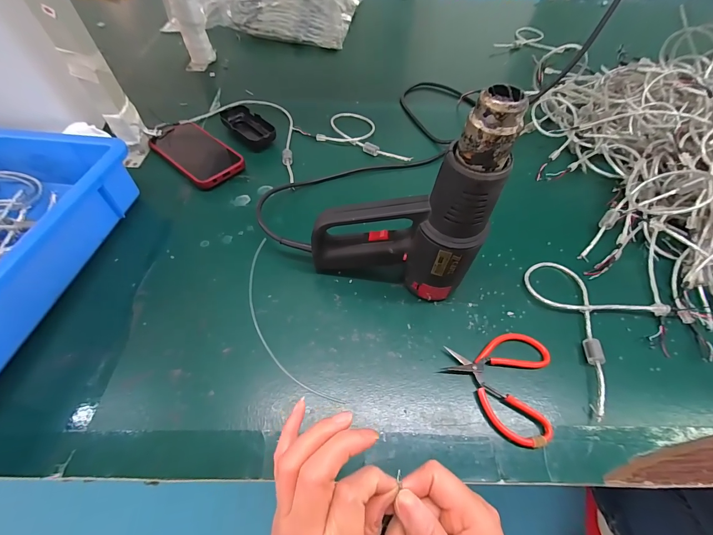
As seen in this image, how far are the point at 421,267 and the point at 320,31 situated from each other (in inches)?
27.60

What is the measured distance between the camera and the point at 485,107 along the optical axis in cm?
21.2

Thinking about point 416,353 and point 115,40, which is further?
point 115,40

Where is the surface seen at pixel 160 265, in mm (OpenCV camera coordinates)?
(-248, -3, 395)

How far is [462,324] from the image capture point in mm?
364

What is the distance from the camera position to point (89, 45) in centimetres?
39.7

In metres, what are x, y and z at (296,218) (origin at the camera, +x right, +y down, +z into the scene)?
(-0.088, -0.071, 0.454)

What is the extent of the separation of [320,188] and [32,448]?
0.444 meters

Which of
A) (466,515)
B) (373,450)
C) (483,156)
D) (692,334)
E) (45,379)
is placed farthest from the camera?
(692,334)

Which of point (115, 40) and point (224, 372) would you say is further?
point (115, 40)

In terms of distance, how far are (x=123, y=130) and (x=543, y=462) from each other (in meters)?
0.679

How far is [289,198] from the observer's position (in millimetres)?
469

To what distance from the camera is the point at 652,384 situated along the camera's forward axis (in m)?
0.330

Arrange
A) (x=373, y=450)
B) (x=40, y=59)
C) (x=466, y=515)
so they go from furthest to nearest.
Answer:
(x=40, y=59)
(x=373, y=450)
(x=466, y=515)

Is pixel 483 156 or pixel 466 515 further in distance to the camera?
pixel 483 156

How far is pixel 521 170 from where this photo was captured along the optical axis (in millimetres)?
518

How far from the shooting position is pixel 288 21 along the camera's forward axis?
0.735 meters

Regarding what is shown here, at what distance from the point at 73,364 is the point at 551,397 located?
513mm

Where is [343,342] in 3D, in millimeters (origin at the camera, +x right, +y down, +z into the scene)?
(-15, 83, 348)

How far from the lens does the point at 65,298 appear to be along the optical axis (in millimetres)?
355

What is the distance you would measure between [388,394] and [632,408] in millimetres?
245

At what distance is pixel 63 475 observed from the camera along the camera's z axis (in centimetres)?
26.8

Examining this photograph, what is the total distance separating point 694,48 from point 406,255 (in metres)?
0.626
